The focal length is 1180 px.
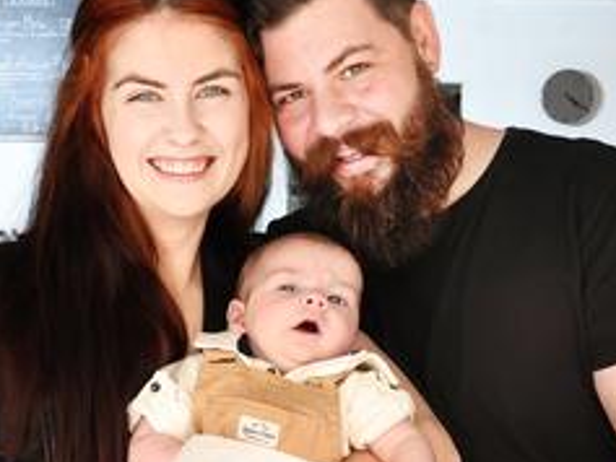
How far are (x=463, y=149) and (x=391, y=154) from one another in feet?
0.40

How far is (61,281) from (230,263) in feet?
0.95

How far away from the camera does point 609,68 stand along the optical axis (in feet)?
22.2

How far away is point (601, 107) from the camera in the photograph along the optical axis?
675 cm

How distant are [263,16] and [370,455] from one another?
0.60 m

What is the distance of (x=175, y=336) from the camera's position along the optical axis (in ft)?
5.00

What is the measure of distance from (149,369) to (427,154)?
46 cm

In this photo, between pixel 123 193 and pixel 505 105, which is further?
pixel 505 105

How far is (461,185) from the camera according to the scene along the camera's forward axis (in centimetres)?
158

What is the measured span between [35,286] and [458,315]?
0.53m

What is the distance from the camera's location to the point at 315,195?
1.63m

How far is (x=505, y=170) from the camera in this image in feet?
5.14

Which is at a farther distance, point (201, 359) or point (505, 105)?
point (505, 105)

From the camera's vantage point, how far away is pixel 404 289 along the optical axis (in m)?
1.58

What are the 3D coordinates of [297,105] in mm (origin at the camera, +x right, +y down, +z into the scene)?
(-13, -164, 1575)

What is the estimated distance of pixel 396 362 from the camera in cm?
159

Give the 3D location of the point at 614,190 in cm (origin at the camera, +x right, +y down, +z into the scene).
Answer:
(39, -5, 150)

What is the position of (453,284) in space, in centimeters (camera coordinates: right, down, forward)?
(19, 7, 152)

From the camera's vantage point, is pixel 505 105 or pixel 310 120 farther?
pixel 505 105

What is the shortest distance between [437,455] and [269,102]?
51 centimetres

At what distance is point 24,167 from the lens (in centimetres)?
668
